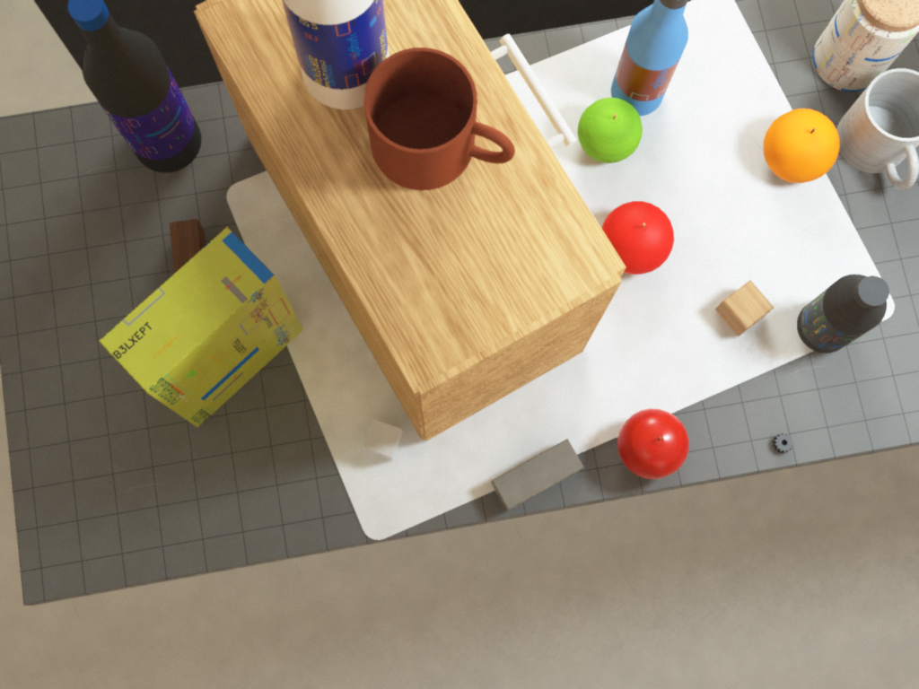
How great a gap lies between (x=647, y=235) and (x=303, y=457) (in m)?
0.426

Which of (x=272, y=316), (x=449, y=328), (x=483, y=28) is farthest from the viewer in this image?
(x=483, y=28)

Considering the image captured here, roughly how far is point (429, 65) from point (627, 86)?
0.372m

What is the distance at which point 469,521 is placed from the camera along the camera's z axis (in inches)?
47.39

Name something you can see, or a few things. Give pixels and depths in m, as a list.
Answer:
- block (537, 475): 1.187 m

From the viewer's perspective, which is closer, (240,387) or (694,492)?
(240,387)

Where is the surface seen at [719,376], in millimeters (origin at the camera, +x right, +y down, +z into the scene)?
(278, 34, 1239)

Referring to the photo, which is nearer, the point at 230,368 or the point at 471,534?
the point at 230,368

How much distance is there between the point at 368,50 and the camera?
0.908 m

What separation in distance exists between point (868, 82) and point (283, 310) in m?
0.694

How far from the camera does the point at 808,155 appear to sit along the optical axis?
4.008 ft

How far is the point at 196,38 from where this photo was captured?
1847 millimetres

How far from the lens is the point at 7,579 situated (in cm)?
196.7

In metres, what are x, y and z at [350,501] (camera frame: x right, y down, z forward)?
(-0.114, 0.164, 1.207)

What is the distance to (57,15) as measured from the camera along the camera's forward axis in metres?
1.711

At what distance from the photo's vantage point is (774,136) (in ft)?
4.059

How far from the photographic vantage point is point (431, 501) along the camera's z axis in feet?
3.958

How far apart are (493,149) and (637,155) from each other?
0.351 metres
